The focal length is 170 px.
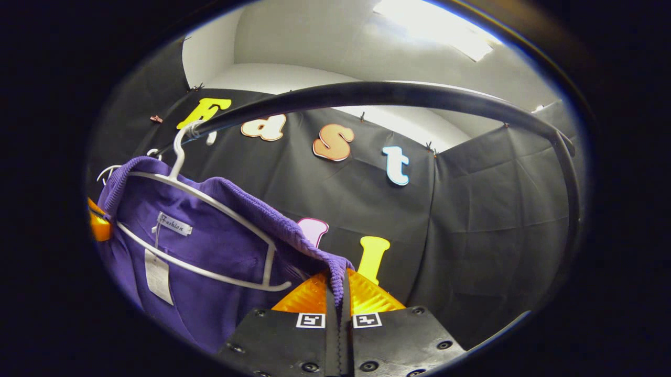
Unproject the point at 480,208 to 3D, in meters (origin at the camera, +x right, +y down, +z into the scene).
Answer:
(0.761, 0.095, 0.643)

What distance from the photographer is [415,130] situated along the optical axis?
1.236 metres

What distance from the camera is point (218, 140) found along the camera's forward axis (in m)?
0.631

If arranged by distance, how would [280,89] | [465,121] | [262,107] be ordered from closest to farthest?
[262,107] → [280,89] → [465,121]

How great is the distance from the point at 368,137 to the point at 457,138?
5.201 feet

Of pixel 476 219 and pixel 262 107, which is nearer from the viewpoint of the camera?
pixel 262 107

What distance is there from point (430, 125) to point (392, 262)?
1536 mm

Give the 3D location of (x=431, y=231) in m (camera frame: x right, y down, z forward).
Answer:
(0.553, 0.254, 0.847)

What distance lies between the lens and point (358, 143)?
878mm

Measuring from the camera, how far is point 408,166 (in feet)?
3.119

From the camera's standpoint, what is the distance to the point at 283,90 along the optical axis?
1.073m

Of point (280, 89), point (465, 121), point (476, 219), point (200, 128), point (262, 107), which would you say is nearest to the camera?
point (262, 107)

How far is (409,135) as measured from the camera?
1120 mm

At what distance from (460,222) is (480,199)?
19.3 cm

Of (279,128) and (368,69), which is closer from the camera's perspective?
(279,128)

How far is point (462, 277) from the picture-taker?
556 millimetres

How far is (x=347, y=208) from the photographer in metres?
0.738

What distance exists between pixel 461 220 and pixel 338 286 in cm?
93.1

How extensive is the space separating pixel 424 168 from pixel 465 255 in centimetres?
67.3

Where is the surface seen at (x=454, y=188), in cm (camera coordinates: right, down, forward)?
(72.3, -3.1, 84.9)

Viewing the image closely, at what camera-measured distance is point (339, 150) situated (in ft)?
2.687

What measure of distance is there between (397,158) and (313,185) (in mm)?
538

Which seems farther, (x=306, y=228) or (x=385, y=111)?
(x=385, y=111)
